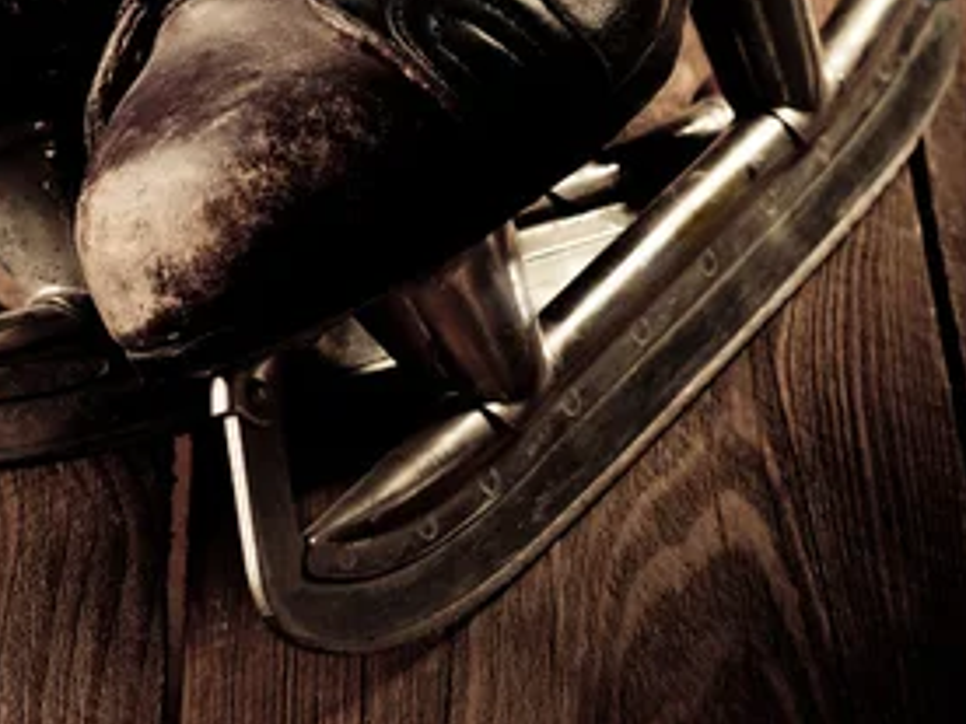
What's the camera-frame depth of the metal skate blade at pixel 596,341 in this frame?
0.626 meters
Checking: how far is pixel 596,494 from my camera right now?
0.619 meters
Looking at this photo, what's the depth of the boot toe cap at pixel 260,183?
0.548 meters
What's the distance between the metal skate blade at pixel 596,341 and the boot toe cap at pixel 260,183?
0.103 meters
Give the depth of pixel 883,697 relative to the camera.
0.592 meters
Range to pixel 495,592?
0.605 meters
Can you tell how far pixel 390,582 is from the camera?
0.598 meters
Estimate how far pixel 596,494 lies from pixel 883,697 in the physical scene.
0.061 meters
